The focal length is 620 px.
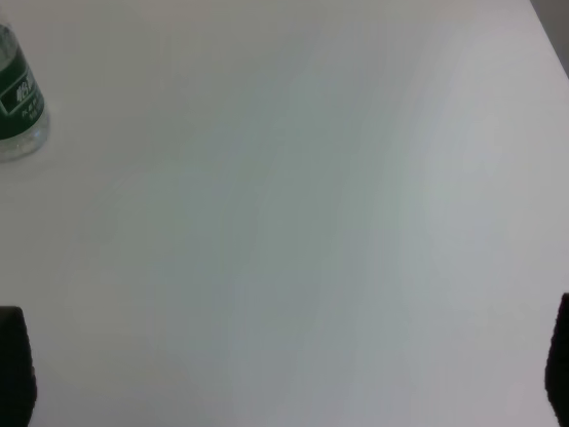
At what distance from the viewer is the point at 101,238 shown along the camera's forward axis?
0.397 m

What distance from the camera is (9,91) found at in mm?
384

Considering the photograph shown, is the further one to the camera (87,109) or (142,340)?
(87,109)

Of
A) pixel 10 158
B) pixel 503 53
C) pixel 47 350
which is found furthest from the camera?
pixel 503 53

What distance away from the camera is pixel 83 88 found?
47.9cm

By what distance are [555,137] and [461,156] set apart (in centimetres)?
7.2

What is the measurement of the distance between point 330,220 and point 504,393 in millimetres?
145

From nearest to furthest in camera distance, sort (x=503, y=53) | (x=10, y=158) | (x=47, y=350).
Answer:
(x=47, y=350) → (x=10, y=158) → (x=503, y=53)

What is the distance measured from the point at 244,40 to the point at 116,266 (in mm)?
232

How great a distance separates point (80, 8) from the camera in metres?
0.540

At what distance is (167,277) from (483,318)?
0.190 meters

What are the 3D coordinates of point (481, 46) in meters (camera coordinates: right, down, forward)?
(0.161, -0.137, 0.512)

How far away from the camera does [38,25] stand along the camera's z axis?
0.525 m

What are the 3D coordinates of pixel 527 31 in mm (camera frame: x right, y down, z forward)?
(203, -152, 524)

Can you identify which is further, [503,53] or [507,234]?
[503,53]

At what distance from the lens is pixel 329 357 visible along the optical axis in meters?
0.351

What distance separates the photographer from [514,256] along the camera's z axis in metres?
0.392

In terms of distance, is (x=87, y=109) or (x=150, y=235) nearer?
(x=150, y=235)

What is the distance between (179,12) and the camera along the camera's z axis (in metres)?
0.538

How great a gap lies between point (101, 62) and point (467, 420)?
1.230ft

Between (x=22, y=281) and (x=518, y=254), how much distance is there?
0.307 m

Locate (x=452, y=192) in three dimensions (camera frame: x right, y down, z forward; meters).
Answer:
(0.114, -0.014, 0.422)

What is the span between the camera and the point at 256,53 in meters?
0.506
